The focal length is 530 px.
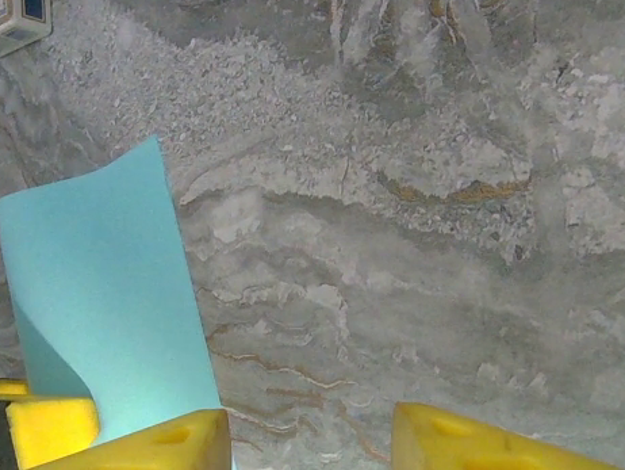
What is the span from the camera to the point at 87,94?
22.4cm

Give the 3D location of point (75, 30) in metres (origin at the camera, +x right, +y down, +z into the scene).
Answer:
(-0.104, -0.089, 0.228)

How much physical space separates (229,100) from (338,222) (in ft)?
0.20

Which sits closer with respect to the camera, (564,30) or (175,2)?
(564,30)

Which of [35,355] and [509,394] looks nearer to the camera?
[509,394]

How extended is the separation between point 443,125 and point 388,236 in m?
0.03

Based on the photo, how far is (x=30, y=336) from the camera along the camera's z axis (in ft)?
0.85

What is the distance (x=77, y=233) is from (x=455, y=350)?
0.567ft

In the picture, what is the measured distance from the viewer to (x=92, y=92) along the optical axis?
22.2 centimetres

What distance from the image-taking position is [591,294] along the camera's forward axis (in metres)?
0.12

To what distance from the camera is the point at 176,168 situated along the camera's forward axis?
194 mm

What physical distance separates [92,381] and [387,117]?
0.17m

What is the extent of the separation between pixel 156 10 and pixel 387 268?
13.3 centimetres

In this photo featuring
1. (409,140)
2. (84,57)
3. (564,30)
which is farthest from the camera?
(84,57)

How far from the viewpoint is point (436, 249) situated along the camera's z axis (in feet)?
0.46

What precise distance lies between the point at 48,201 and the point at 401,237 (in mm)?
180

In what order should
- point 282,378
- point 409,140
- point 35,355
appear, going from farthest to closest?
point 35,355, point 282,378, point 409,140

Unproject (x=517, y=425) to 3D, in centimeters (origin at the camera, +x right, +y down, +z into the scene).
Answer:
(5.0, 4.6, 12.9)

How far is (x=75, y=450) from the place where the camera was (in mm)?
197

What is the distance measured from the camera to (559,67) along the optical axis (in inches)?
4.73

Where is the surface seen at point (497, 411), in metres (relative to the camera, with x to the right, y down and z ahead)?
(0.046, 0.044, 0.131)

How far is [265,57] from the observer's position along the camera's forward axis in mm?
168

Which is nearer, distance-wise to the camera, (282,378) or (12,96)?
(282,378)
